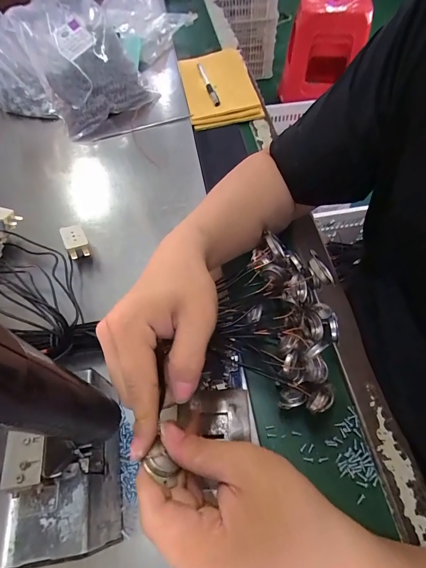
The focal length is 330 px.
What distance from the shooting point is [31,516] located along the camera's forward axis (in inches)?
8.71

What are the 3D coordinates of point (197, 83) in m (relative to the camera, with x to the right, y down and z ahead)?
(-0.031, -0.391, 0.649)

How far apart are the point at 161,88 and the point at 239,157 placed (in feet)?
0.62

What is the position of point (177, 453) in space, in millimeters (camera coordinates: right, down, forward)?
(-21, 101, 198)

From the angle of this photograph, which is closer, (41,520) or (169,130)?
(41,520)

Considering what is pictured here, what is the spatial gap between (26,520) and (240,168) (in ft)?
1.23

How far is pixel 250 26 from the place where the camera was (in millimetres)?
1876

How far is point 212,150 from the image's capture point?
613mm

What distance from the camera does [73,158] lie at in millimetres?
535

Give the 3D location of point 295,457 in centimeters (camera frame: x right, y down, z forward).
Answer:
(7.9, 16.6, 31.7)

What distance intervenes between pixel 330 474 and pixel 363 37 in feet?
5.85

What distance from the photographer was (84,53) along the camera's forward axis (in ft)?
1.76

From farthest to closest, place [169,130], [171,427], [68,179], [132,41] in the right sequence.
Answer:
[132,41] > [169,130] > [68,179] > [171,427]

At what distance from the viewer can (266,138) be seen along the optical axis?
569mm

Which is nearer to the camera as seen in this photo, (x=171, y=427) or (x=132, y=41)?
(x=171, y=427)

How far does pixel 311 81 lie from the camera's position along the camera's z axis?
171.5cm

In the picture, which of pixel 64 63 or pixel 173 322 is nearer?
pixel 173 322

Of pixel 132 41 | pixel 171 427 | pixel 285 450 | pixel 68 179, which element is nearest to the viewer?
pixel 171 427

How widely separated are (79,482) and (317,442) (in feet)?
0.71

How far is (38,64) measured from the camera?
1.955 feet

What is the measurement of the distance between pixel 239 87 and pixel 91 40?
0.28m

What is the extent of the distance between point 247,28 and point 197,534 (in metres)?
2.34

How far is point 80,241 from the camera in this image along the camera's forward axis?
1.345 feet
